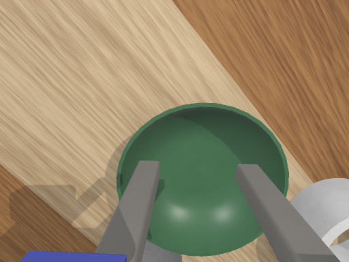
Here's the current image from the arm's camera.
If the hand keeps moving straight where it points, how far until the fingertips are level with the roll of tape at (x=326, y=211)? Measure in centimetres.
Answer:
5.4 centimetres from the fingertips.
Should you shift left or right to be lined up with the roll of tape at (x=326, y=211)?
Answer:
Hmm, right.
